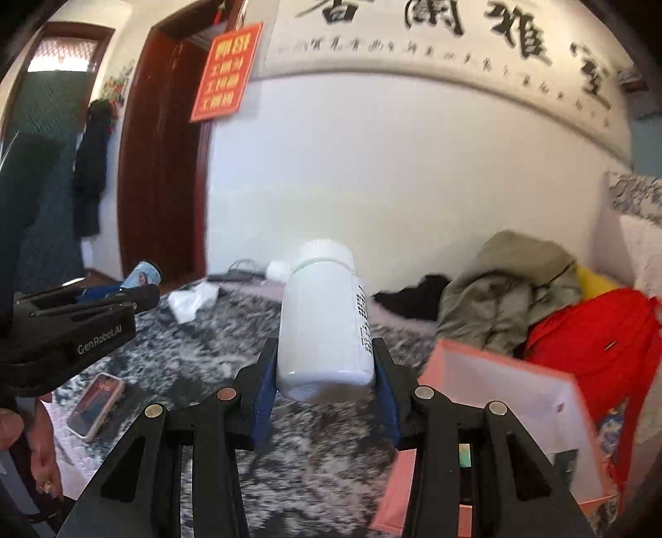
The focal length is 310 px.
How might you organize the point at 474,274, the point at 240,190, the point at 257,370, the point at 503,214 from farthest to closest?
1. the point at 240,190
2. the point at 503,214
3. the point at 474,274
4. the point at 257,370

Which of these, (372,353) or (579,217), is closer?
(372,353)

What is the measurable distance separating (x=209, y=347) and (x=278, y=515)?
0.404 meters

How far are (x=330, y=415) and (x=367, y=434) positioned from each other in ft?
0.234

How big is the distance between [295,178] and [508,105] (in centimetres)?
75.6

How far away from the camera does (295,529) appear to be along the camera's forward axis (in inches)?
10.70

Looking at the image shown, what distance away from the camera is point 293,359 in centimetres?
8.8

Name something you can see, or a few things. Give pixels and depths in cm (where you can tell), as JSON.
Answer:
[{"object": "white bottle", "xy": [322, 331], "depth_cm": 9.4}, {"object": "phone", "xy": [95, 404], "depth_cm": 35.5}, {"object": "pink box", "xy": [508, 397]}]

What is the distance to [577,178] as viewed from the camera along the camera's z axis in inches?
27.72

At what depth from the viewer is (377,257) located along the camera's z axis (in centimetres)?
96.5

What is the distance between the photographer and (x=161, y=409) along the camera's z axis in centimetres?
6.3

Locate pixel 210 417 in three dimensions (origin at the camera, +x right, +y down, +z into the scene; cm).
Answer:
(-3.0, 3.1, 6.3)

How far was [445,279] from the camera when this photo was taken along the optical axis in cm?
92.5

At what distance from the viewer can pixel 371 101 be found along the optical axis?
0.816 meters

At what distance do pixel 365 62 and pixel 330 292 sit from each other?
0.996 meters

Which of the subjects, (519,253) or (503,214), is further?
(503,214)

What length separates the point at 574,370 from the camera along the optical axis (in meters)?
0.497

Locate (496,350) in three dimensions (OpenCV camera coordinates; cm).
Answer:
(38.1, 14.7, 62.5)
